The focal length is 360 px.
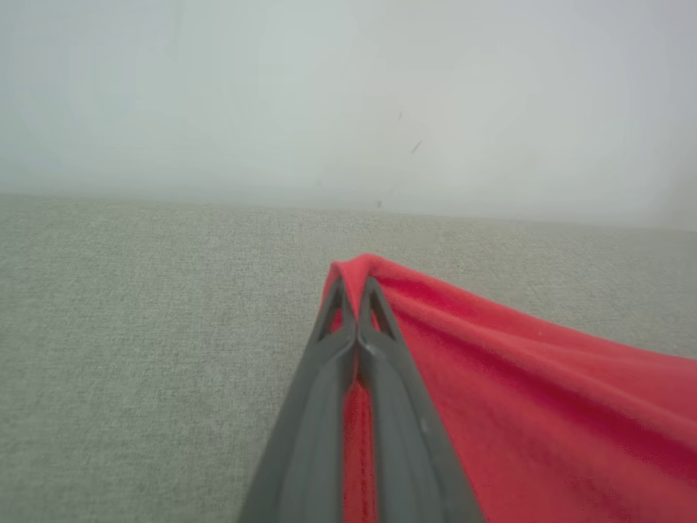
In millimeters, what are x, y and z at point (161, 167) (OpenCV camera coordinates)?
(-226, -114, 424)

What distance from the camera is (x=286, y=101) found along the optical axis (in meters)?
0.399

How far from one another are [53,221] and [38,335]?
0.104 metres

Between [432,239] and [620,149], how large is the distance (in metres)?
0.411

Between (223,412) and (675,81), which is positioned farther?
(675,81)

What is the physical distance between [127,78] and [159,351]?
0.326 meters

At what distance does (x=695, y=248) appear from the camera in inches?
16.59

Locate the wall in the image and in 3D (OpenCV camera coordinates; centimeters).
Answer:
(166, 87), at (-19.1, -18.3, 37.0)

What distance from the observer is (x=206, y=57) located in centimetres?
35.8

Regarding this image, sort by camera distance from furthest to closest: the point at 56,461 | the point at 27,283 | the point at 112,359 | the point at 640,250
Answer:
the point at 640,250
the point at 27,283
the point at 112,359
the point at 56,461

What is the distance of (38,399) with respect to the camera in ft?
0.471

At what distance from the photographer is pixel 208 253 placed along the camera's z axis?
9.24 inches

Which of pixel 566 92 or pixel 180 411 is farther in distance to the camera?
pixel 566 92

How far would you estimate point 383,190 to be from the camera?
0.495m

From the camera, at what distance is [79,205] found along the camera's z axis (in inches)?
9.94

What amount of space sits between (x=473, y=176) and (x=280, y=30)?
0.306m

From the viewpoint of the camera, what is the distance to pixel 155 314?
0.188 m

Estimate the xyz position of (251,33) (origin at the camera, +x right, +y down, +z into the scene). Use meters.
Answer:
(-0.096, -0.226, 0.351)
